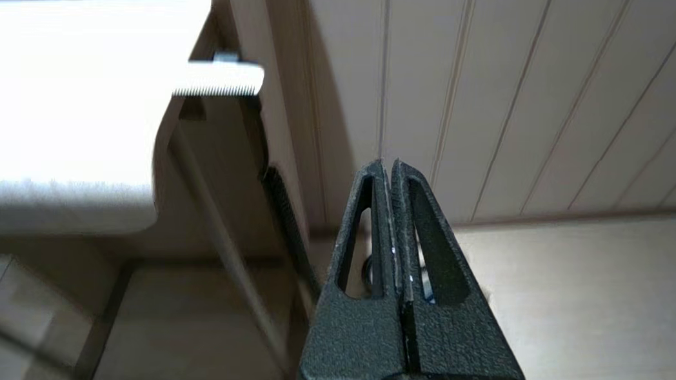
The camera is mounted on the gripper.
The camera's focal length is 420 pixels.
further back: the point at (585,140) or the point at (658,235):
the point at (658,235)
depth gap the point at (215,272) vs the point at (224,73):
769 mm
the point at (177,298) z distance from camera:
1023 mm
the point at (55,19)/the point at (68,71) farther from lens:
the point at (55,19)
